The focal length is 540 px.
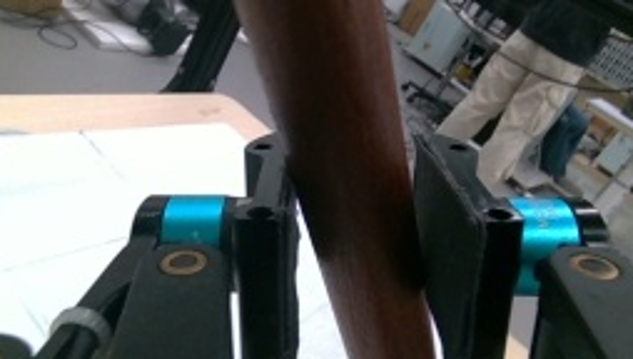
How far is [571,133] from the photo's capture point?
3770 millimetres

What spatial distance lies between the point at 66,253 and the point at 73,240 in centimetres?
1.4

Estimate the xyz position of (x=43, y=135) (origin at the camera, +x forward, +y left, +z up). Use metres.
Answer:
(0.446, 0.229, 0.037)

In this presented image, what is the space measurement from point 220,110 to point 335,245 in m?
0.631

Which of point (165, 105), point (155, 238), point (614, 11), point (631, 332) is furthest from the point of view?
point (614, 11)

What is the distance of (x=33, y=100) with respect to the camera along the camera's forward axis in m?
0.508

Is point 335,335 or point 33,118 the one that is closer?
point 335,335

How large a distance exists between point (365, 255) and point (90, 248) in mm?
330

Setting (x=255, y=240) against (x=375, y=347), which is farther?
(x=375, y=347)

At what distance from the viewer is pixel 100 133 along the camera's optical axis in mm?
494

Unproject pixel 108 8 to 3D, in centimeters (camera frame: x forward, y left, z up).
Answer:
(235.8, 92.9, 76.2)

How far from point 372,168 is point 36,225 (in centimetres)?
34.7

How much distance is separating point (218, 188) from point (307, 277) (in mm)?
124

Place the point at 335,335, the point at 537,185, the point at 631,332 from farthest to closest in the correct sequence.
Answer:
the point at 537,185 > the point at 335,335 > the point at 631,332

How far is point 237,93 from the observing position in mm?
2478

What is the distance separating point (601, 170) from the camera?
4.701m

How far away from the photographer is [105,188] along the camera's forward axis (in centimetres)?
43.6

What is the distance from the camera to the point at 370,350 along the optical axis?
102 mm

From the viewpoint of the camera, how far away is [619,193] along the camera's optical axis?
11.123 feet

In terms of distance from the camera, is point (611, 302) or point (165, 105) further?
point (165, 105)

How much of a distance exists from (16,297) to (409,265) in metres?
0.298

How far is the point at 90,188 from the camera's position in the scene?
16.79 inches

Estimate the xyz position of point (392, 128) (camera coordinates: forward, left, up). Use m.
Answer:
(0.085, -0.012, 0.008)
